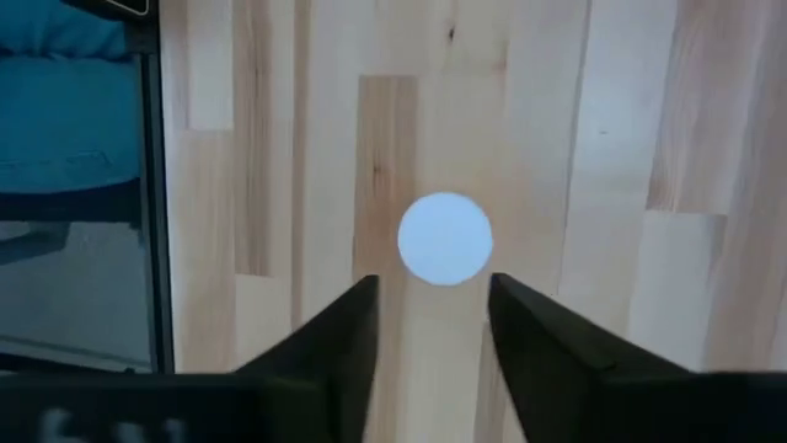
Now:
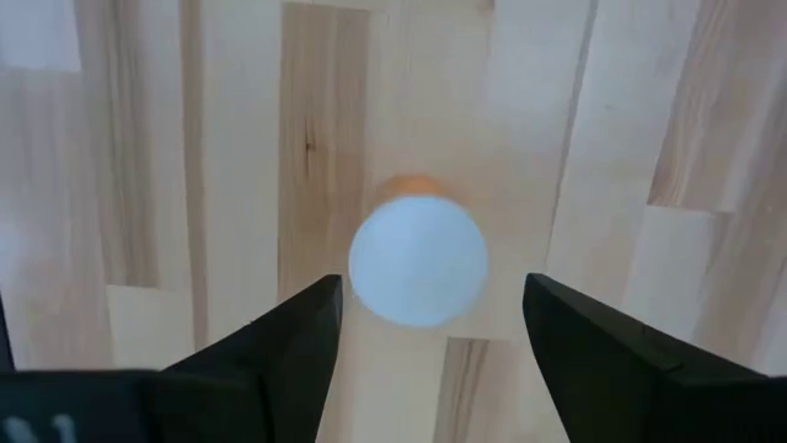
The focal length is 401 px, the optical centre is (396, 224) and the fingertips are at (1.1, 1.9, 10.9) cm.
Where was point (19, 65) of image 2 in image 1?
[197, 128]
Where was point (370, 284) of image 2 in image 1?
[422, 267]
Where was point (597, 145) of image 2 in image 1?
[596, 163]
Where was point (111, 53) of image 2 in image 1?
[251, 116]
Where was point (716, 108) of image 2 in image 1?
[697, 128]
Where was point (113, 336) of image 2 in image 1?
[236, 314]
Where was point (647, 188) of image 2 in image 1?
[644, 197]
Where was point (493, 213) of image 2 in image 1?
[514, 220]
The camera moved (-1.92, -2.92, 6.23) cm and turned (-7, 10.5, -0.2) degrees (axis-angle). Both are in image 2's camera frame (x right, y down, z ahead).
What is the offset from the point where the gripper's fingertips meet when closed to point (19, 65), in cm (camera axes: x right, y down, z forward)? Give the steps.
Same point in image 1: (197, 128)
Lens distortion: small
Corrected for the turn = (197, 128) rotated by (7, -10.5, 0.2) degrees = (84, 58)
Parallax in x = 84 - 19 = 65 px
Pixels from centre = 84 - 396 = -312 px
Depth = (focal length * move right - pixels from centre * move ahead) / parallax = (401 * (-1.92) - (-312) * 6.23) / 65 = (-769.92 - (-1943.76)) / 65 = 1173.84 / 65 = 18.1 cm
Right of the camera ~ -17.3 cm
Down from the camera ~ -7.2 cm
Offset = (right, down, depth) - fingertips = (-17.3, -7.2, 18.1) - (1.1, 1.9, 10.9) = (-18.4, -9.1, 7.2) cm
Between the fingers? no
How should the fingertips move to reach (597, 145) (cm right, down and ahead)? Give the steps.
Same point in image 1: (596, 163)
Lens distortion: small
Corrected for the turn = (596, 163) rotated by (7, -10.5, 0.2) degrees = (515, 118)
Parallax in x = 515 - 597 = -82 px
Pixels from centre = 515 - 396 = 119 px
Depth = (focal length * move right - pixels from centre * move ahead) / parallax = (401 * (-1.92) - 119 * 6.23) / (-82) = (-769.92 - 741.37) / (-82) = -1511.29 / (-82) = 18.4 cm
Right of the camera = (x - centre x) * depth / focal length = (597 - 396) * 18.4 / 401 = 9.2 cm
Down from the camera = (y - centre y) * depth / focal length = (145 - 224) * 18.4 / 401 = -3.6 cm
Offset = (right, down, depth) - fingertips = (9.2, -3.6, 18.4) - (1.1, 1.9, 10.9) = (8.1, -5.5, 7.5) cm
Between the fingers? no
